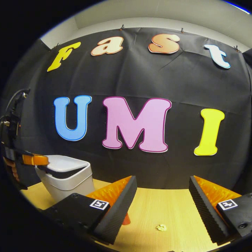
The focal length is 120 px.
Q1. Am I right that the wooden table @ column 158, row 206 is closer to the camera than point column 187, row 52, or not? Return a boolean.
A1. True

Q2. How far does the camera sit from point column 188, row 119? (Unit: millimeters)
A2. ~501 millimeters.

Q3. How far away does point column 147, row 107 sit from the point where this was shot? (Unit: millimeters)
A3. ~538 millimeters.

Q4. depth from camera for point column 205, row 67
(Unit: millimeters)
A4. ~462 millimeters.

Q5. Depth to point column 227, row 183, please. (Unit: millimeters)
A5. ~454 millimeters.

